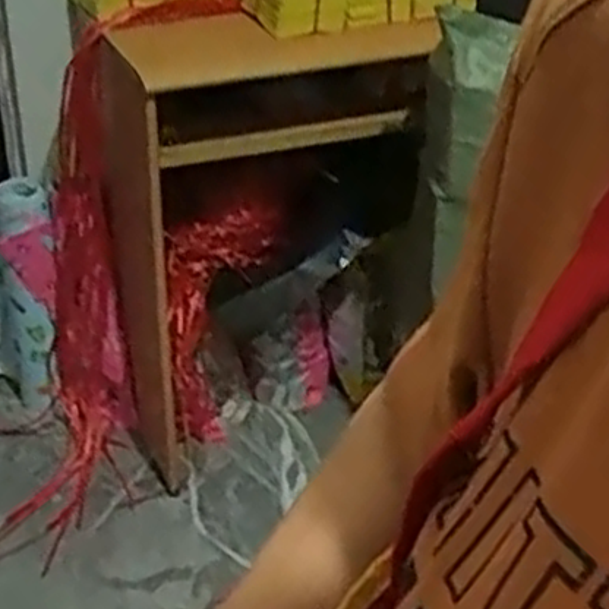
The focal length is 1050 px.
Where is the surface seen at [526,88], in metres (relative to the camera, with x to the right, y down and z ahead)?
(0.057, -0.055, 0.265)

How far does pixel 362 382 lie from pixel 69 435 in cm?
62.3

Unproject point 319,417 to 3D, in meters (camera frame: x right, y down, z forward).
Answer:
(0.034, 0.248, 2.301)

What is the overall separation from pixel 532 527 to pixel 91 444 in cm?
200.7

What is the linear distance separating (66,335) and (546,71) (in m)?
1.981

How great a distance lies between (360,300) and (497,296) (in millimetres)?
1960

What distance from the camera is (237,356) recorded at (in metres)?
2.105

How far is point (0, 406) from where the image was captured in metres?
2.294

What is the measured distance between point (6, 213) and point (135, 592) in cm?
75.0

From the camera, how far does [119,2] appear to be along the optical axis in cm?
181.9

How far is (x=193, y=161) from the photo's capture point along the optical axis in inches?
69.52

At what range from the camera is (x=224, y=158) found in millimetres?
1803

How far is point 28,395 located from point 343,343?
691 millimetres

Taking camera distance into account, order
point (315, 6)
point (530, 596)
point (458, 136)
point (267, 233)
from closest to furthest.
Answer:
point (530, 596), point (458, 136), point (315, 6), point (267, 233)

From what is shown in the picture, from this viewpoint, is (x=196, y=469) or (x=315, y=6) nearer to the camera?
(x=315, y=6)

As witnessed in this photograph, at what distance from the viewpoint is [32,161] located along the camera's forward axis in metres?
2.142

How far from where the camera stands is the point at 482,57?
150.4 centimetres

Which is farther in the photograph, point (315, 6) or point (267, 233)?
point (267, 233)

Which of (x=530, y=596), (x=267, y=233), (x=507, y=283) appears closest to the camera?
(x=530, y=596)

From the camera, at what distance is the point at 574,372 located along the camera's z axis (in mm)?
207

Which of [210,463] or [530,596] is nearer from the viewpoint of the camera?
[530,596]

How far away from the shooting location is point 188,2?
72.25 inches

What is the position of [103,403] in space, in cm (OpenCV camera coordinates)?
(-41.4, 20.3, 217.5)
